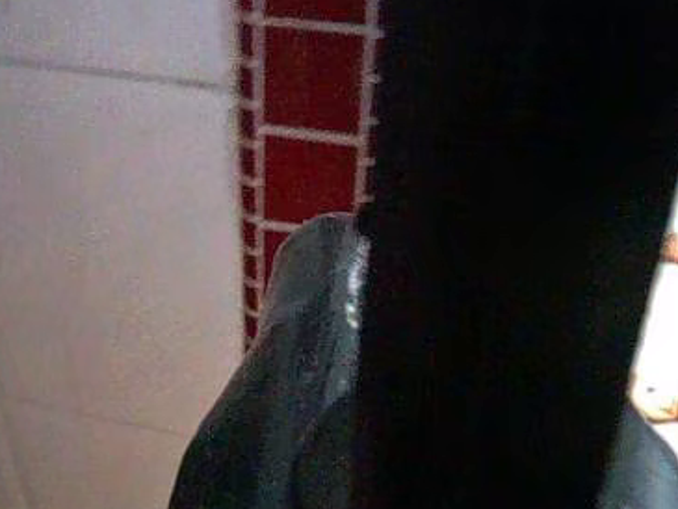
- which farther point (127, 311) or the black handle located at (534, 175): point (127, 311)
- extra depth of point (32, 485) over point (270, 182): 18.9 cm
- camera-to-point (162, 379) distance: 44.0 cm
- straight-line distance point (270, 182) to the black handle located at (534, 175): 29.3 cm
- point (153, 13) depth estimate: 31.9 cm
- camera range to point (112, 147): 36.3 cm
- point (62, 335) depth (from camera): 44.3 cm
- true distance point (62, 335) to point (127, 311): 5.3 cm
